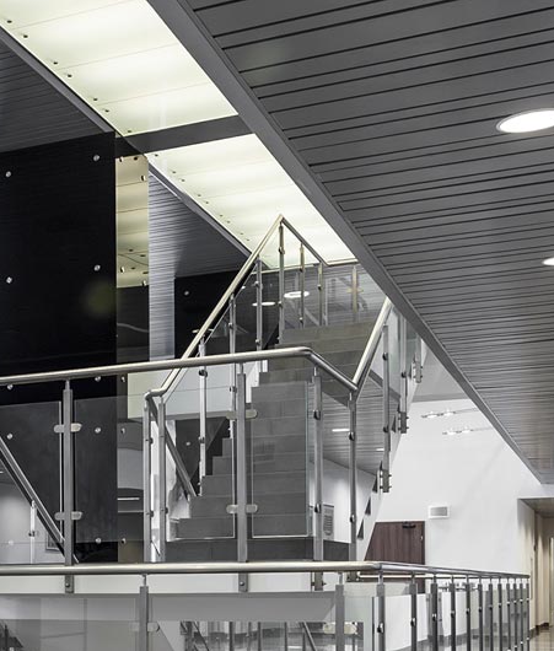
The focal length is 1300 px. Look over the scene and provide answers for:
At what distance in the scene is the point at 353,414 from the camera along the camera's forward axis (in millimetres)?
7840

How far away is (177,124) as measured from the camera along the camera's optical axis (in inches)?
431

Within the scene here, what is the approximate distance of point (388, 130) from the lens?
508 centimetres

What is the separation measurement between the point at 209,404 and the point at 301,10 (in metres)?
3.80

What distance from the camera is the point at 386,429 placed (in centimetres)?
966

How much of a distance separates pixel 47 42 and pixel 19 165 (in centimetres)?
163

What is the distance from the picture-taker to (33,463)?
25.5ft

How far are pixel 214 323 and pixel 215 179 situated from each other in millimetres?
1736

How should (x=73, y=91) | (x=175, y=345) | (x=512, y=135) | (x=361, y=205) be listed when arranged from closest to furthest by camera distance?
1. (x=512, y=135)
2. (x=361, y=205)
3. (x=73, y=91)
4. (x=175, y=345)

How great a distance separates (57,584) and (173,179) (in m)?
6.20

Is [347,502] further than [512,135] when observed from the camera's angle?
Yes

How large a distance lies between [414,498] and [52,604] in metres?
19.8

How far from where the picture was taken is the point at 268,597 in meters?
6.50

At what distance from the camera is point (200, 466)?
721cm

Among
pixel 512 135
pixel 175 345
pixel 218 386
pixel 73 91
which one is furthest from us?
pixel 175 345

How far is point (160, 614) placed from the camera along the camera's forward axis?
6.55 m

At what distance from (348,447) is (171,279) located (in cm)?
739

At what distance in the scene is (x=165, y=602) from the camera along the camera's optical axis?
6548 mm

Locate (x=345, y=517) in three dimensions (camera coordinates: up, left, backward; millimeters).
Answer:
(-1038, -369, -7162)

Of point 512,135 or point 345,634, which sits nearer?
point 512,135

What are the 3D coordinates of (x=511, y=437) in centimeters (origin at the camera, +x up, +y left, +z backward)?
(-146, -306, -1737)

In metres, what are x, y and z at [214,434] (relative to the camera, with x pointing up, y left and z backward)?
(-0.61, 0.35, -7.34)

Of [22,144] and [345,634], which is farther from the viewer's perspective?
[22,144]
